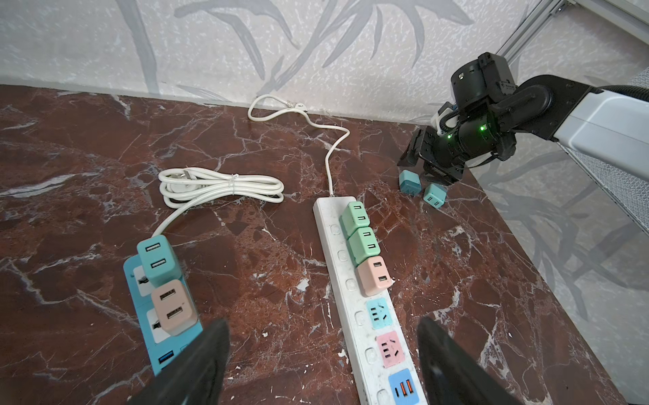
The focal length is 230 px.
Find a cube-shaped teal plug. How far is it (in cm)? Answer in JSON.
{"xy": [161, 265], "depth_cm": 22.9}
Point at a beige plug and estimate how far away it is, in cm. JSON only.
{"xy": [174, 307], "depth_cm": 21.6}
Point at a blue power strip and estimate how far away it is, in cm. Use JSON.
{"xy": [163, 350], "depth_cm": 23.1}
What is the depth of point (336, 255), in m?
0.350
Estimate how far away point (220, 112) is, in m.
0.467
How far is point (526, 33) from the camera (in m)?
0.557
